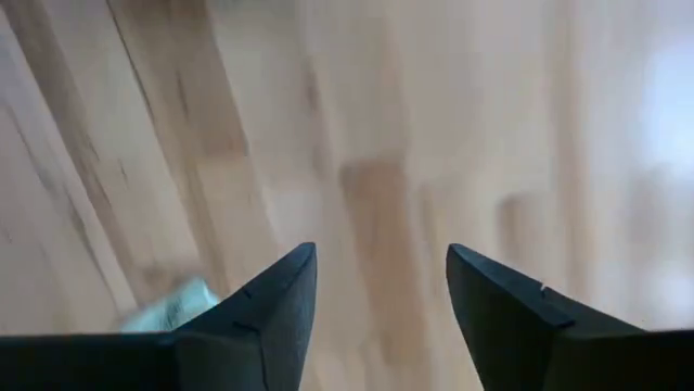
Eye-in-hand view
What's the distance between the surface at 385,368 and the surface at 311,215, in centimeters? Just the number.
12.0

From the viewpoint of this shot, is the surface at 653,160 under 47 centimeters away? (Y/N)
Y

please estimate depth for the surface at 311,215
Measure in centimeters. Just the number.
20.5

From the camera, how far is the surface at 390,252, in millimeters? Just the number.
217

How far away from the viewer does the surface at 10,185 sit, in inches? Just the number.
7.1

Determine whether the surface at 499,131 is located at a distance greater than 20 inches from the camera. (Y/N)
N

